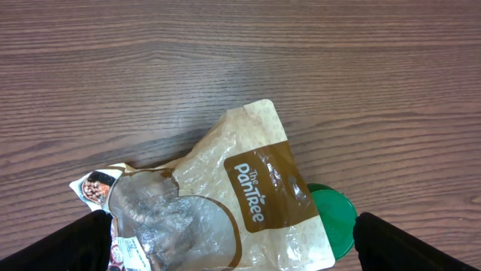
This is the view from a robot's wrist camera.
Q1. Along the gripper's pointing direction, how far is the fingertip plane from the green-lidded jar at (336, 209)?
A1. about 93 mm

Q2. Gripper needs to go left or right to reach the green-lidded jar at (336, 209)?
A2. right

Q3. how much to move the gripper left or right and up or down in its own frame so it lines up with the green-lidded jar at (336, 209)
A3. 84 mm right, then 75 mm down

